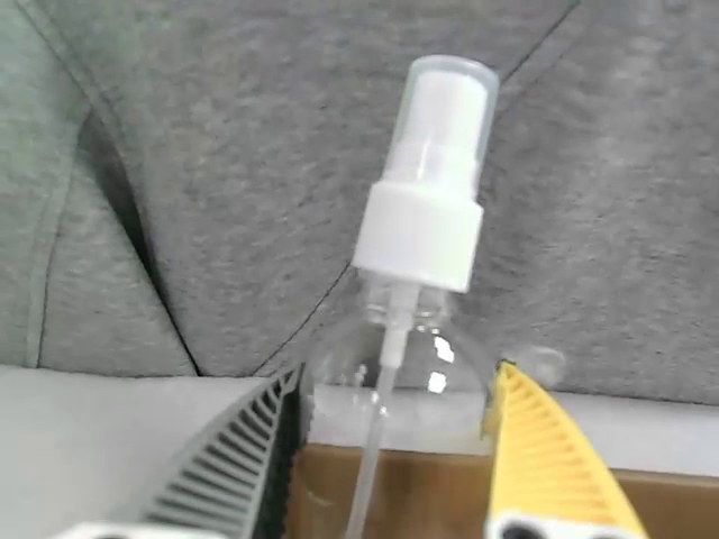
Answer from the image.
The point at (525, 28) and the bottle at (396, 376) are 10.3 cm apart.
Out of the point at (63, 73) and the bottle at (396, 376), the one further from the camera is the point at (63, 73).
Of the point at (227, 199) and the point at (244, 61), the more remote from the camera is the point at (227, 199).
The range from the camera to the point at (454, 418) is 10.1 cm.
